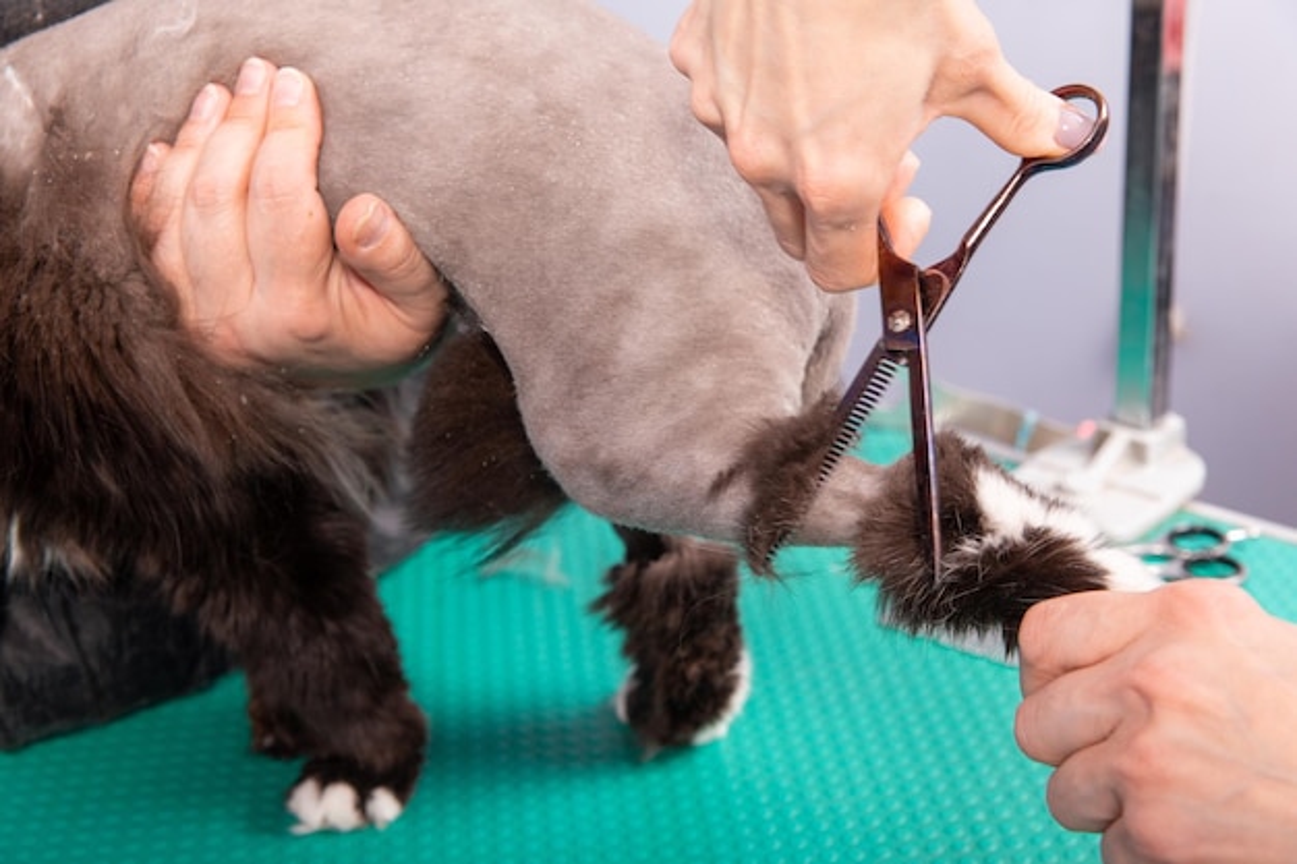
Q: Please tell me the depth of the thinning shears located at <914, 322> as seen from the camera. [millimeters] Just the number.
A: 715
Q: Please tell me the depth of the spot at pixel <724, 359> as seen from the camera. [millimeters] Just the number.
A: 763
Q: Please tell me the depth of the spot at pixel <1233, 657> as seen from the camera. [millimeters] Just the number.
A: 644
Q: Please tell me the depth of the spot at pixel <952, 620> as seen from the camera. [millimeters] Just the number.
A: 724
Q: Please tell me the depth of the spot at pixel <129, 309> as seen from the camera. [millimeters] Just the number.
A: 870
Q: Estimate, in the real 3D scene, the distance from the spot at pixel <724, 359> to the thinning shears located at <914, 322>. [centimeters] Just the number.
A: 8.0
